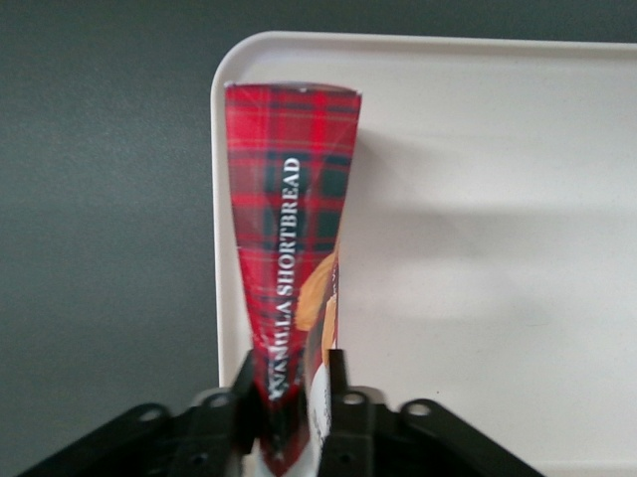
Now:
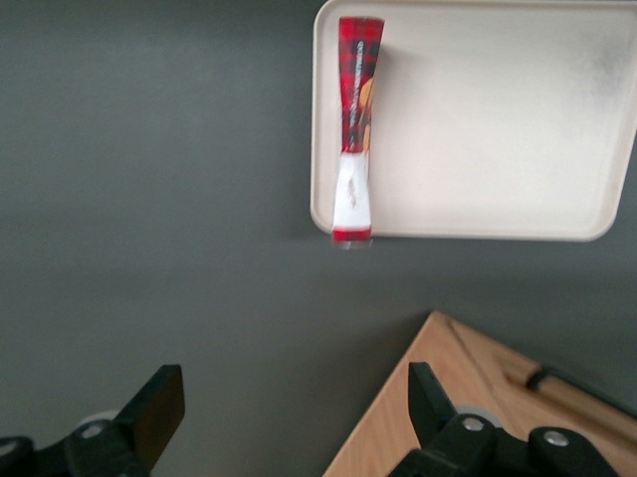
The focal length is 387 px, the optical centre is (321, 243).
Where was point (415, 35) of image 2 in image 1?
[423, 111]
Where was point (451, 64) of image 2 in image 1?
[496, 166]
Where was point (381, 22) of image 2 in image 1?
[352, 97]
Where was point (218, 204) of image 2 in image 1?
[35, 440]
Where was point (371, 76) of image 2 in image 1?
[330, 248]
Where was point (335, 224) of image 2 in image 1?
out of view
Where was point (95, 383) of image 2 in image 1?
out of view
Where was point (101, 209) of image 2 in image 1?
out of view
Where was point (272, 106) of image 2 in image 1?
[135, 253]
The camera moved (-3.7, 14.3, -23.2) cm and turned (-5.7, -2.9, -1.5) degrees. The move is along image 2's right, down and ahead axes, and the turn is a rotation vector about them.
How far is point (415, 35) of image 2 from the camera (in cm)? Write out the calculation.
In image 1: (423, 111)
Lens distortion: small
Without the rotation = (423, 111) rotated by (5.7, 2.9, 1.5) degrees = (453, 67)
Shift in x = 453 - 415 = 38 px
Pixels from centre = 453 - 321 = 132 px
Depth = (focal length * move right - pixels from centre * move ahead) / shift = (387 * (-3.7) - 132 * (-23.2)) / 38 = (-1431.9 - (-3062.4)) / 38 = 1630.5 / 38 = 42.9 cm
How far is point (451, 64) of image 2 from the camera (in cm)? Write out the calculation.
In image 1: (496, 166)
Lens distortion: small
Without the rotation = (496, 166) rotated by (5.7, 2.9, 1.5) degrees = (528, 128)
Shift in x = 528 - 451 = 77 px
Pixels from centre = 528 - 321 = 207 px
Depth = (focal length * move right - pixels from centre * move ahead) / shift = (387 * (-3.7) - 207 * (-23.2)) / 77 = (-1431.9 - (-4802.4)) / 77 = 3370.5 / 77 = 43.8 cm
